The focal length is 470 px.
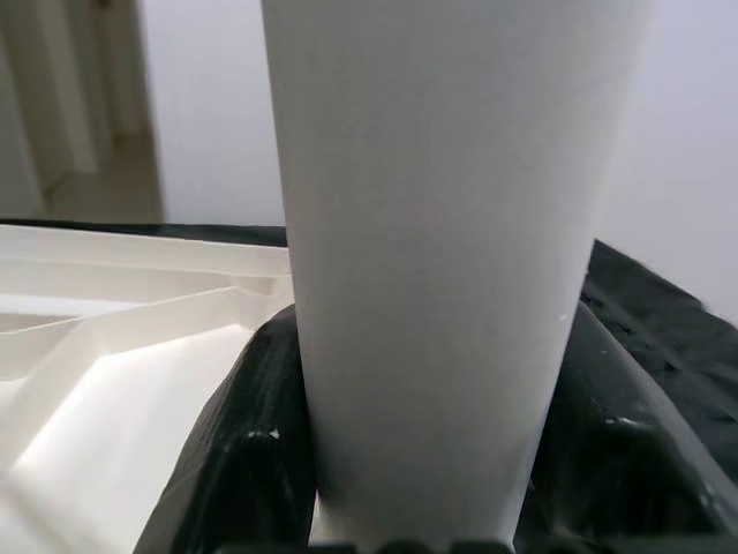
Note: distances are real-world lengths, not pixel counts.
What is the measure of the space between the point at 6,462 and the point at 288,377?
206mm

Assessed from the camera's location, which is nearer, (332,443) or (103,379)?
(332,443)

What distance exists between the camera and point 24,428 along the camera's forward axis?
211mm

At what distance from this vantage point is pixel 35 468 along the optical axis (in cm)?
19.7

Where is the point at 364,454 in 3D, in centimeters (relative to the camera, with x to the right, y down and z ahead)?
(-0.1, 2.4, 6.2)

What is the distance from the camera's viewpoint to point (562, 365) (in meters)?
0.061

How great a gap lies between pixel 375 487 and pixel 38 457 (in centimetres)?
20.7

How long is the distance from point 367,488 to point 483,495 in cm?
1.6

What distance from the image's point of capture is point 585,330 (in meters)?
0.065

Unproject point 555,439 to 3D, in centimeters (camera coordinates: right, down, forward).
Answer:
(2.4, 2.2, 6.0)

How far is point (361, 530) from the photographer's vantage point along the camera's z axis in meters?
0.070

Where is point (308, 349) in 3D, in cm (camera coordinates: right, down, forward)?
(-0.8, 1.0, 6.1)

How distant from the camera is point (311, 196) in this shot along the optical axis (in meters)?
0.054

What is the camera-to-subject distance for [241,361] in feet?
0.220

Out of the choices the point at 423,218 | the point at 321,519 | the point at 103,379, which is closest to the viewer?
the point at 423,218

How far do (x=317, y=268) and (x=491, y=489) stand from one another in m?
0.038

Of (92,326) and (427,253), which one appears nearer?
(427,253)

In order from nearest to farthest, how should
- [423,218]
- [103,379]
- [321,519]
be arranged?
[423,218]
[321,519]
[103,379]

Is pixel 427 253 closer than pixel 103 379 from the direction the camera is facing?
Yes

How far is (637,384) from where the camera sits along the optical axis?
2.27 inches

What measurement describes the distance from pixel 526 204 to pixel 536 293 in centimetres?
1.0

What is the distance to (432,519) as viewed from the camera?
0.214ft
